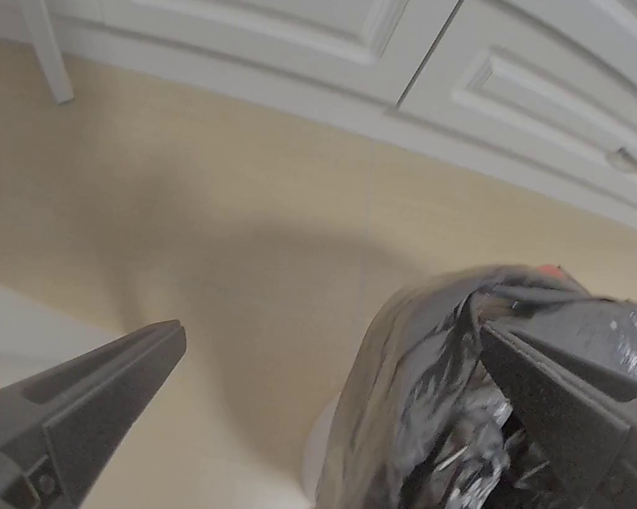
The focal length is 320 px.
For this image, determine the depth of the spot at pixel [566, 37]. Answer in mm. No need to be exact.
~222 mm
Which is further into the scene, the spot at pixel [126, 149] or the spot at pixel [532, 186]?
The spot at pixel [532, 186]
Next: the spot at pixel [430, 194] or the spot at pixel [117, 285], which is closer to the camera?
The spot at pixel [117, 285]
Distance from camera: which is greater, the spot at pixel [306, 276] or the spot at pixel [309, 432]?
The spot at pixel [306, 276]
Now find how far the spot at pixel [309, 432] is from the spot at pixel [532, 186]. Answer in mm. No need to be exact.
~506 mm
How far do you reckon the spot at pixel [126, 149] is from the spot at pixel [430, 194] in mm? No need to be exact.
~416 mm
